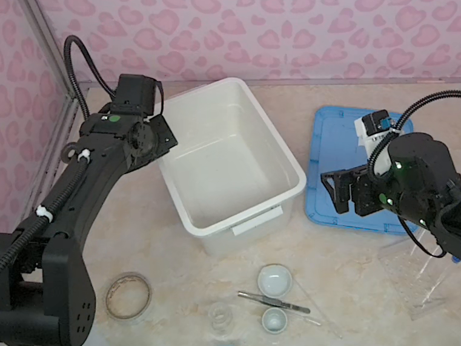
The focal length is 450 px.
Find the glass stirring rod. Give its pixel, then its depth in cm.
(303, 289), 88.0 cm
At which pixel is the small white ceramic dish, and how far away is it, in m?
(274, 320), 0.832 m
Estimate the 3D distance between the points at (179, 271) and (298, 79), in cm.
61.3
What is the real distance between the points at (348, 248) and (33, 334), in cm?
62.6
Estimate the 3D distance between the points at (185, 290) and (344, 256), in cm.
32.6
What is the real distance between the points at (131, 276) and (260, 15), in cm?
65.4
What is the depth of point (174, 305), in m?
0.862
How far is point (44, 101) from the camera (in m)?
1.151
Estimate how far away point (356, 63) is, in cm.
122.9
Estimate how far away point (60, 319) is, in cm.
45.5
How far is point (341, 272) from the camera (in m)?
0.902
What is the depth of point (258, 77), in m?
1.258
